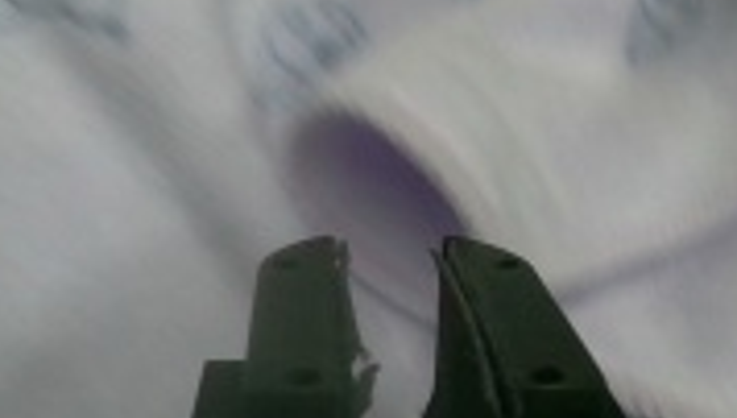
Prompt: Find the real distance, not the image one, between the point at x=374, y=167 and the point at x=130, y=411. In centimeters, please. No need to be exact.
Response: About 6 cm

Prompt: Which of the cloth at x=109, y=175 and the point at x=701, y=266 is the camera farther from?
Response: The point at x=701, y=266

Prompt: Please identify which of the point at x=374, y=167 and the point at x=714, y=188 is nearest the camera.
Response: The point at x=374, y=167

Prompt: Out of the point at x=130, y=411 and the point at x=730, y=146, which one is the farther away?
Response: The point at x=730, y=146

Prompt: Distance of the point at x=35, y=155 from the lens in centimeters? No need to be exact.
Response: About 12 cm

